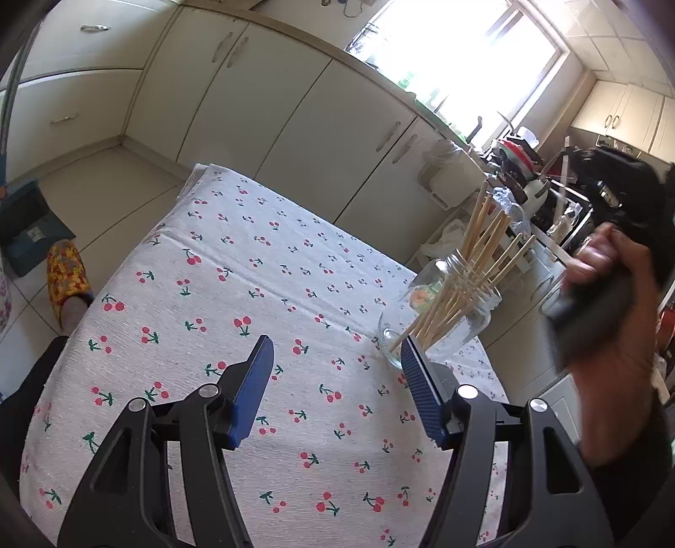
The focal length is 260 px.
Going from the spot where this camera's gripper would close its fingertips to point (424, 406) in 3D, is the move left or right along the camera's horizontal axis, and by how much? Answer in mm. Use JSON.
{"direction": "right", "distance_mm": 33}

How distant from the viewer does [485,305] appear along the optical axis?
20.0 centimetres

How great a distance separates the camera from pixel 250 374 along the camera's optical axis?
8.6 cm

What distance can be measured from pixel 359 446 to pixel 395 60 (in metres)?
1.659

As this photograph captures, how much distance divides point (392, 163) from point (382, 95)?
258 millimetres

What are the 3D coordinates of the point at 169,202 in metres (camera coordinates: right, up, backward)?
(-0.620, 0.267, -0.804)

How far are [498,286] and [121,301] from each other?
44.95 inches

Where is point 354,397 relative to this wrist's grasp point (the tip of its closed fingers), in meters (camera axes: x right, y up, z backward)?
(0.014, -0.059, -0.052)

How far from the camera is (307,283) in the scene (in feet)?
0.825

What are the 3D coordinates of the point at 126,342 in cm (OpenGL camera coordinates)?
(-11.3, -3.7, -10.3)

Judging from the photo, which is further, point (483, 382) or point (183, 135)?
point (183, 135)

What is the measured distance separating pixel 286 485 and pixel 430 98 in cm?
165.3

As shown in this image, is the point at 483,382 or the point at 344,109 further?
the point at 344,109

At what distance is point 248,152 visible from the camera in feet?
2.856

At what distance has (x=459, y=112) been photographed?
1.228 metres

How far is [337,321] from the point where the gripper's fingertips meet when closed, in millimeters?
108

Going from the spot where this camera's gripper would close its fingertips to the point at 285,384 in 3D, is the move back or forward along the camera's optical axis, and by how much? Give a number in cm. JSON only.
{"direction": "forward", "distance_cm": 2.5}

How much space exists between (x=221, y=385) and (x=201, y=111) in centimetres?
106.6

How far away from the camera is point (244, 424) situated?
72mm

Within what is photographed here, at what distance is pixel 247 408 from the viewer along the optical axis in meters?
0.078

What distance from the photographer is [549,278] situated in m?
0.773

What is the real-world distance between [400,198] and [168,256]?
2.995ft

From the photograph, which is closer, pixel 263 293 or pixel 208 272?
pixel 208 272

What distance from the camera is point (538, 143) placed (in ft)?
3.350

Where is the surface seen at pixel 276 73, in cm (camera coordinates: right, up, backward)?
(-20.6, 70.4, -69.7)

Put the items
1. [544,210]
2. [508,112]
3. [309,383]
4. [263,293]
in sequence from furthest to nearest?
[508,112], [544,210], [263,293], [309,383]

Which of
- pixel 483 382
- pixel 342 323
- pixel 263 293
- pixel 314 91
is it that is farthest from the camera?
pixel 314 91
